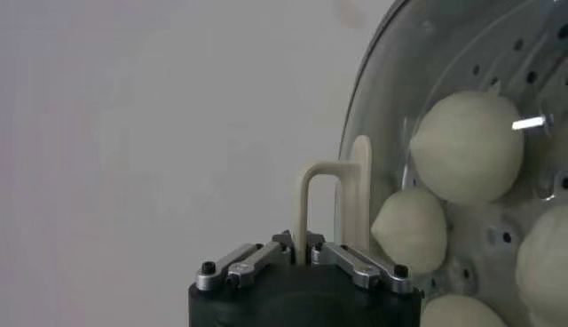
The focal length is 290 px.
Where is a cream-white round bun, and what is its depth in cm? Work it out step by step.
Position in the image: (466, 143)
Edges: (466, 91), (466, 203)
Size in the image = 203 − 91 = 112 px
Actual size ≈ 7.0 cm
Depth = focal length × actual size ÷ size in the image = 290 × 7.0 ÷ 112 = 18.1 cm
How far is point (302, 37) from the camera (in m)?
0.53
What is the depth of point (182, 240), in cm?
48.5
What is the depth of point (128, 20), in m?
0.51
